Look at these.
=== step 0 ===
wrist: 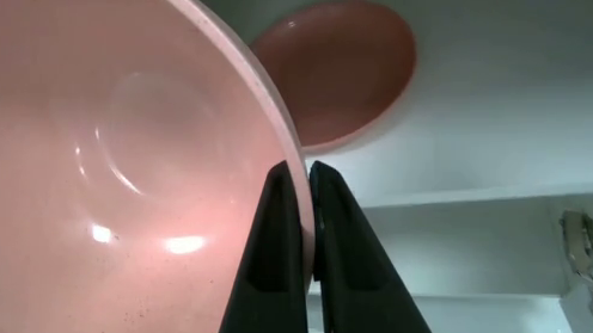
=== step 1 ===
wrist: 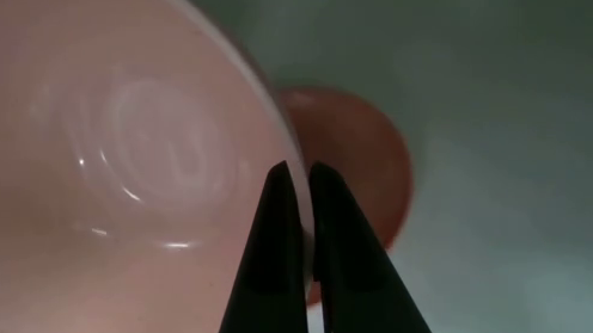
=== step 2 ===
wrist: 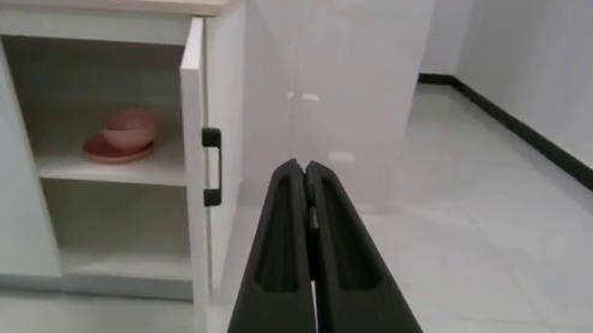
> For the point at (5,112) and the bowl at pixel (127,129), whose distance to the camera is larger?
The bowl at pixel (127,129).
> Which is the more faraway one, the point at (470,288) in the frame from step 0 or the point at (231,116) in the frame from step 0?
The point at (470,288) in the frame from step 0.
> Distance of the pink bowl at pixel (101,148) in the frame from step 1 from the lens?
~158 millimetres.
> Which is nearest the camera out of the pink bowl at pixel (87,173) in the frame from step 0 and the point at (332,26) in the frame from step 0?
The pink bowl at pixel (87,173) in the frame from step 0.
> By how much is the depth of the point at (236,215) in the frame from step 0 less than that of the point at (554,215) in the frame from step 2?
1391 millimetres.
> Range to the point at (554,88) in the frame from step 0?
~261 millimetres.
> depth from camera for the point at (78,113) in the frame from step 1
~151 millimetres.
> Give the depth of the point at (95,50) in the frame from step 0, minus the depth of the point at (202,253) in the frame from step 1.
-26 millimetres.
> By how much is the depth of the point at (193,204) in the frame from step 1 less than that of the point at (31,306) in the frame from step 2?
826 millimetres.
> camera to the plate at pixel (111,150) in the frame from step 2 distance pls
~915 millimetres.
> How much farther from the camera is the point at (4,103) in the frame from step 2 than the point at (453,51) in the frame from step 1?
505 millimetres.
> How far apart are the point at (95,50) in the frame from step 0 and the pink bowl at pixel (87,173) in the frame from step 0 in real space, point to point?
~52 millimetres.
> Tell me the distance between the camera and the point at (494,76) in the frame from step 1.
~221 millimetres.
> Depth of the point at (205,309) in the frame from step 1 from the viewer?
~147 millimetres.
